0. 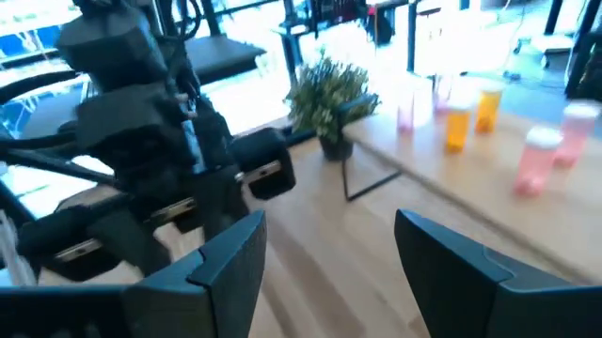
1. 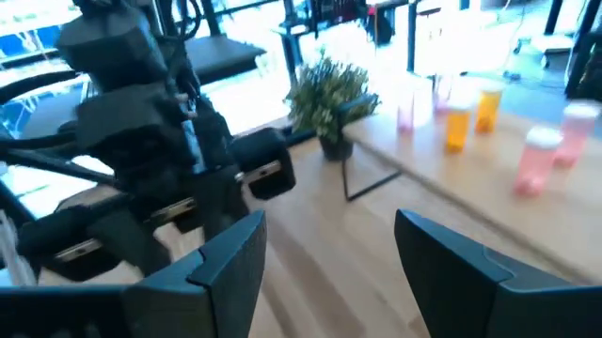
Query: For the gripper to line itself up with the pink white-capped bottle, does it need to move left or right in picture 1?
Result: Right
